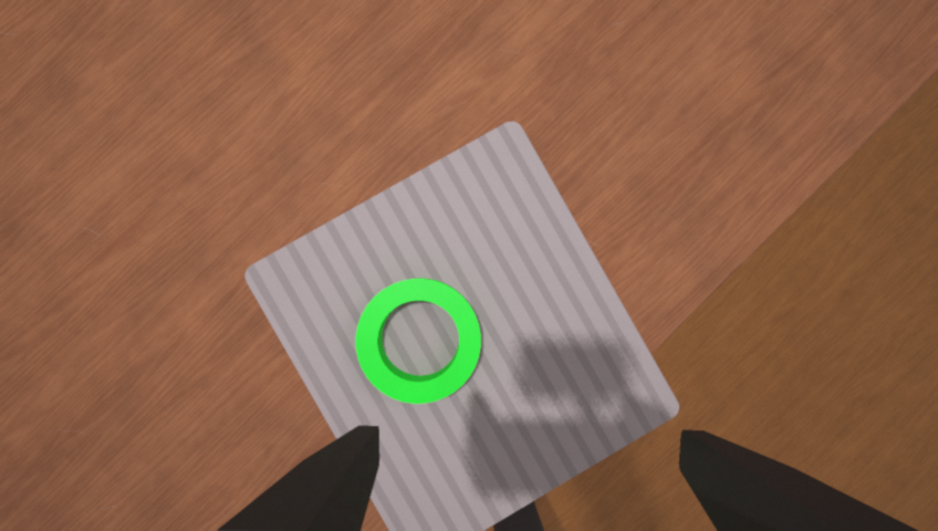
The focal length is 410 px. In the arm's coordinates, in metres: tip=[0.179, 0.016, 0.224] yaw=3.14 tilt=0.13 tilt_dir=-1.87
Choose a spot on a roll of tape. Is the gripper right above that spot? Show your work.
Roll of tape: at (396, 376)
Where the gripper would land: (481, 330)
Error right in the image ≈ -0.080 m
Error up in the image ≈ -0.039 m
Image right, in the arm's axes = (cos(yaw), sin(yaw)) = (cos(3.14), sin(3.14)) = (-1.000, 0.002)
Image up, in the arm's axes = (-sin(yaw), cos(yaw)) = (-0.002, -1.000)
Move = error right × image right + error up × image up = -0.080 × (-1.000, 0.002) + (-0.039) × (-0.002, -1.000) = (0.080, 0.039) m
Target = tip + move = (0.179, 0.016) + (0.080, 0.039) = (0.259, 0.055) m
Distance to move = √(0.080² + 0.039²) = 0.089 m
Lined up (within 0.02 m)? 0.089 ≥ 0.02, so no
